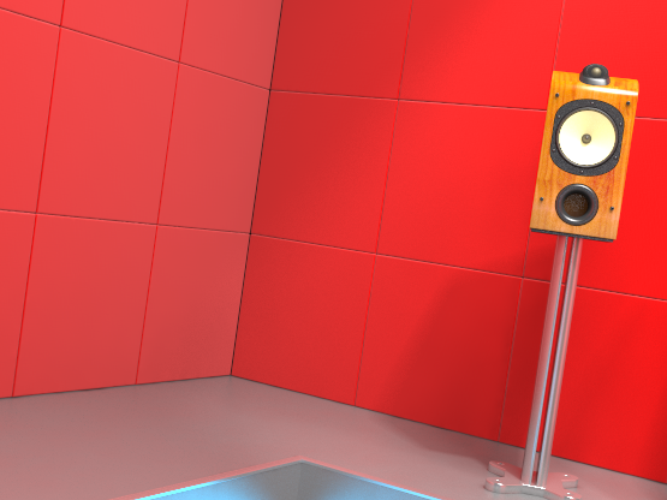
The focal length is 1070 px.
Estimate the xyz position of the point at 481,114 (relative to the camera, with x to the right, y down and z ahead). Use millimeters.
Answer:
(452, -414, 3275)

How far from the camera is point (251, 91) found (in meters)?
3.59

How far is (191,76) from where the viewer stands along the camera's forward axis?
3.30 meters

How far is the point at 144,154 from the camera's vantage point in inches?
125

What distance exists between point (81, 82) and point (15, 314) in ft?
2.15

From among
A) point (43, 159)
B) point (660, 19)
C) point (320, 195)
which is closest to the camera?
point (43, 159)

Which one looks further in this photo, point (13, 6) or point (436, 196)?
point (436, 196)

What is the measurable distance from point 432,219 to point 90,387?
116 cm

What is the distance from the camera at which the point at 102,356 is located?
3132 mm

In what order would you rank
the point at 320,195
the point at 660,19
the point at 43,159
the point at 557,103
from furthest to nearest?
the point at 320,195 → the point at 660,19 → the point at 43,159 → the point at 557,103

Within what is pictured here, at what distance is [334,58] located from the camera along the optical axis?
3548mm

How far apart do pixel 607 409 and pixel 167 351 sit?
4.46ft

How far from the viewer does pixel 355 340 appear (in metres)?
3.47

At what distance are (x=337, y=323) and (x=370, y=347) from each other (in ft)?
0.48

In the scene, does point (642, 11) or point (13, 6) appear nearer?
point (13, 6)

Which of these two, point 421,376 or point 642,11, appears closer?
point 642,11

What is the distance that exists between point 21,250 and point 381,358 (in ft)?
3.95

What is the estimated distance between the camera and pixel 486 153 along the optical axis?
3.26 meters

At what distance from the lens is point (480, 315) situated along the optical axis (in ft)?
10.7

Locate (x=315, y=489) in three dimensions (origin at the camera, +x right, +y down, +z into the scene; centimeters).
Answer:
(-4, 59, 260)

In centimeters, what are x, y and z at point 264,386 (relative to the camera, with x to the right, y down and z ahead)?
(-23, 46, 359)

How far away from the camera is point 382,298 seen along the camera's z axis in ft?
11.2

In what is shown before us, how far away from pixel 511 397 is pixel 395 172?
796 mm
